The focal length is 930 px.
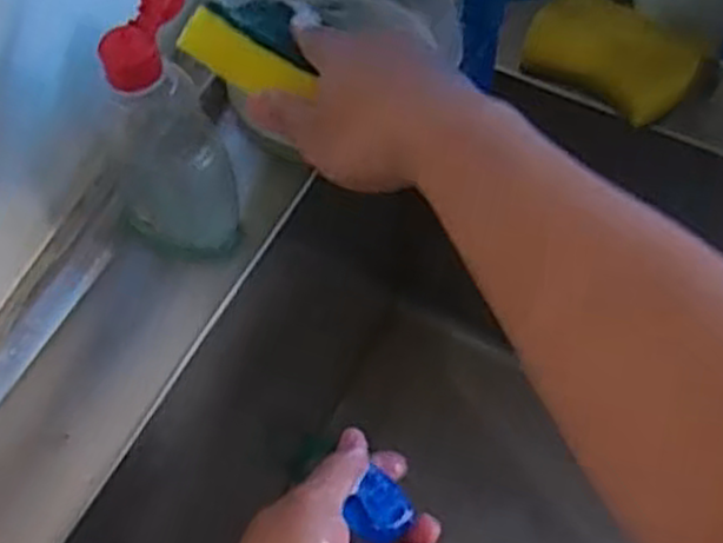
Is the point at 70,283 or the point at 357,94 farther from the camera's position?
the point at 70,283

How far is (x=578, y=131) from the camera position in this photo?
35.03 inches

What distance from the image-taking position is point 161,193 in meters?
0.522

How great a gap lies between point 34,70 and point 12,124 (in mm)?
30

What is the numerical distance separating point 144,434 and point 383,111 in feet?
0.740

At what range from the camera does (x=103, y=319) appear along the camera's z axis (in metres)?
0.527

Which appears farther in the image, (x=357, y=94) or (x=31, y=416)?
(x=31, y=416)

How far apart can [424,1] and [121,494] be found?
346 mm

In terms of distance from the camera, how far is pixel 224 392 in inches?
22.75

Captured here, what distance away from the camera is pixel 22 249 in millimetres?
515

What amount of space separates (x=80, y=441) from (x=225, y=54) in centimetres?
21.4

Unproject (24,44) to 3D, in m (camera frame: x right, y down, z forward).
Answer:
(-0.167, -0.112, 0.453)

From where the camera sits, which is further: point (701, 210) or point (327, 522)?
point (701, 210)

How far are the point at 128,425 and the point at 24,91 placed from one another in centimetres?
18.2

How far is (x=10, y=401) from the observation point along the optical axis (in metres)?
0.500

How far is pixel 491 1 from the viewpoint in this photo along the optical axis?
1.667 feet

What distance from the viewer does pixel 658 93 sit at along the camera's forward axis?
57.0 centimetres

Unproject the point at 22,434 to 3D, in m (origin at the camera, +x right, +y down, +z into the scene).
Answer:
(-0.179, 0.086, 0.490)

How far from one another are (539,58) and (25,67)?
30.9cm

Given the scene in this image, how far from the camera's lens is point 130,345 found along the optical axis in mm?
520

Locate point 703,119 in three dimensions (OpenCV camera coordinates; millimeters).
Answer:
(219, -97, 600)

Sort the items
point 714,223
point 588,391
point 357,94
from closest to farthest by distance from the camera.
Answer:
point 588,391 → point 357,94 → point 714,223

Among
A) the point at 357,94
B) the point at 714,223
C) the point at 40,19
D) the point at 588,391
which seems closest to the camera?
the point at 588,391
